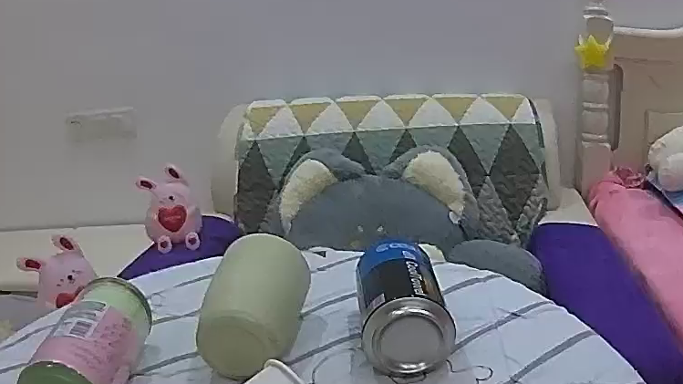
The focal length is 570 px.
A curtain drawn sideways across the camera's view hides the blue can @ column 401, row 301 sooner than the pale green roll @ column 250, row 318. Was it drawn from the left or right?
right
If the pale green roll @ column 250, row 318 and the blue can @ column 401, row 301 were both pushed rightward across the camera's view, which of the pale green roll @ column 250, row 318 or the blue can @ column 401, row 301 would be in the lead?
the blue can
